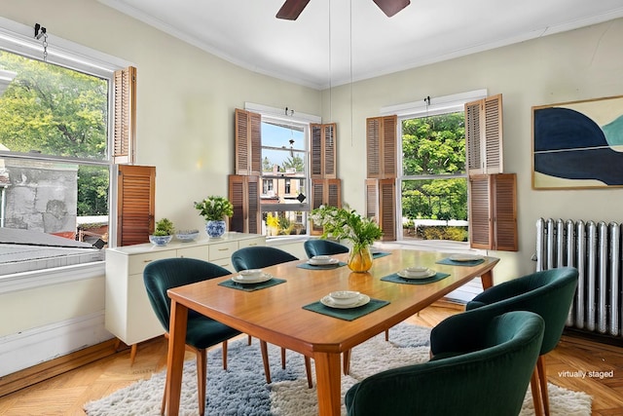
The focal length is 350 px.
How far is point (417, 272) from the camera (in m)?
1.992
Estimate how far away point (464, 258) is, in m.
2.502
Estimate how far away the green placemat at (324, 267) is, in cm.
236.7
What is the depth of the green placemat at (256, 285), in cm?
186.8
